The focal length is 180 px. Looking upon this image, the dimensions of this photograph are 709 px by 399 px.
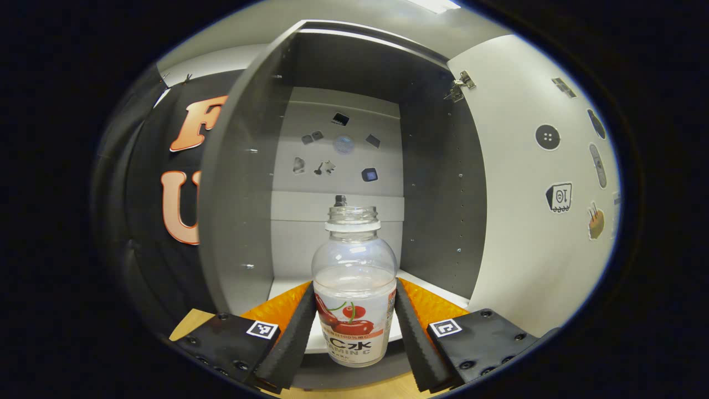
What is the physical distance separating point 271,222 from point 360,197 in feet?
0.768

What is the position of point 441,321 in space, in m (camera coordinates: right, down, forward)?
(0.048, 0.073, 0.065)

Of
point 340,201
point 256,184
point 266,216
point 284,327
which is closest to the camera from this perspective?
point 284,327

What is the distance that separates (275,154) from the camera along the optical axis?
395 millimetres

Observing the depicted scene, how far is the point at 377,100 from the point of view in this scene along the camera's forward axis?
518mm

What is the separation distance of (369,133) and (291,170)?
263 mm

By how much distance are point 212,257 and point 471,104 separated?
47.2cm

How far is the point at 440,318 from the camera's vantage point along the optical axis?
0.072m

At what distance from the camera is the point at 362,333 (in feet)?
0.308

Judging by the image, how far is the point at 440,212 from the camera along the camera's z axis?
35.9 centimetres

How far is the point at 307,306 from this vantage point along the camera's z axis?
100 mm

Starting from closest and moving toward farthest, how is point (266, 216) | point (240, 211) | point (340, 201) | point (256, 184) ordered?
point (240, 211) → point (256, 184) → point (266, 216) → point (340, 201)

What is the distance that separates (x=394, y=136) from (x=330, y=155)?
228mm

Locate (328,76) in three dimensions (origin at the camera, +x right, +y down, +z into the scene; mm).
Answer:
(-70, -411, 388)

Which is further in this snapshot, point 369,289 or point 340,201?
point 340,201

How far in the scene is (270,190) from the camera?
1.241ft

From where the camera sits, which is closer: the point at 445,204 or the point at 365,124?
the point at 445,204

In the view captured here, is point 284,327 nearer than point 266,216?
Yes

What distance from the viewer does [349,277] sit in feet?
0.333

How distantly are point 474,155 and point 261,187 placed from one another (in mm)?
406

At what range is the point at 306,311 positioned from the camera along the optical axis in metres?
0.094

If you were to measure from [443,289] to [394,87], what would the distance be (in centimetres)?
63.9

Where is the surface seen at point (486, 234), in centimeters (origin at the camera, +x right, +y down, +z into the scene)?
(22.7, 6.4, 23.2)
